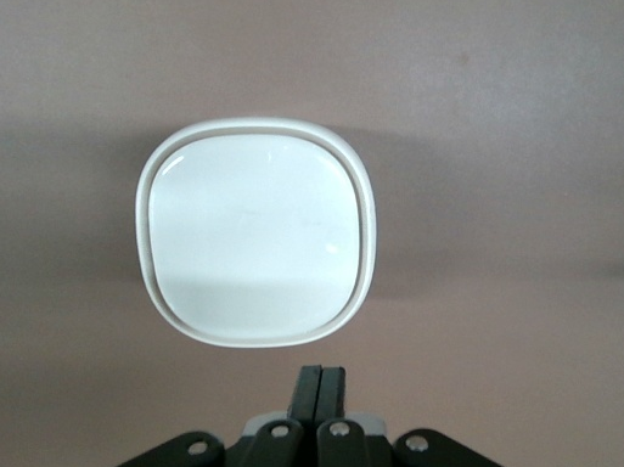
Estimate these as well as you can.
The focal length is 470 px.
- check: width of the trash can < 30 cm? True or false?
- true
